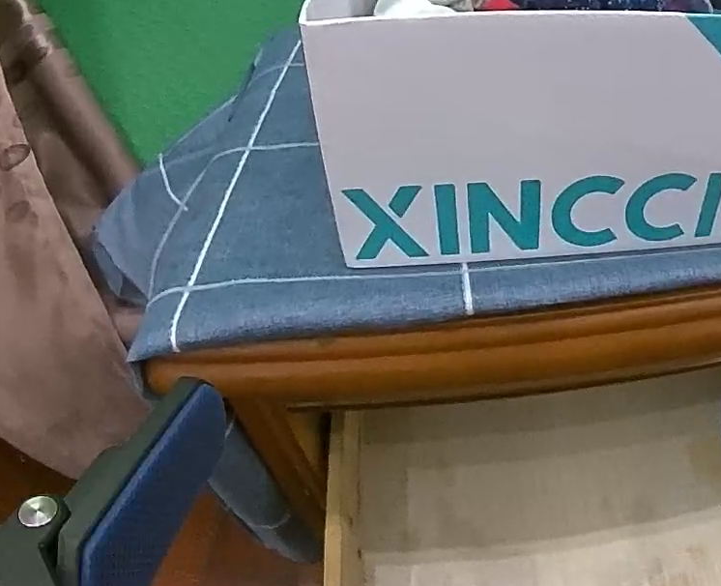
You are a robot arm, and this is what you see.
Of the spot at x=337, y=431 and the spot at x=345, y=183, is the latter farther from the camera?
no
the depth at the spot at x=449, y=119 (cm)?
21.0 centimetres
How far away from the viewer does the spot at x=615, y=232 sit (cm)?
23.7 centimetres
